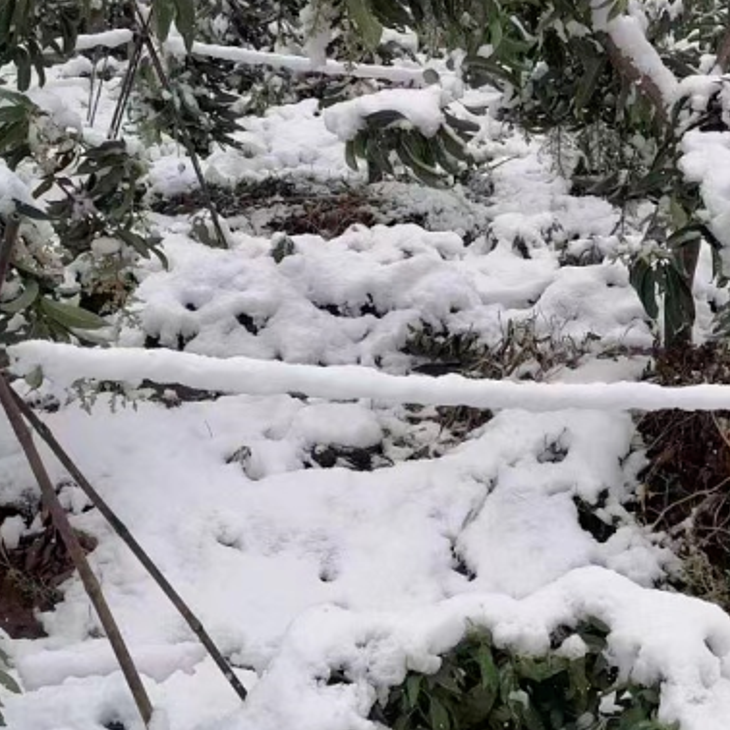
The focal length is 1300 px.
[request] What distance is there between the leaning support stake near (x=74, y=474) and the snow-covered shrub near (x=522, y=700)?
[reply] 0.77 m
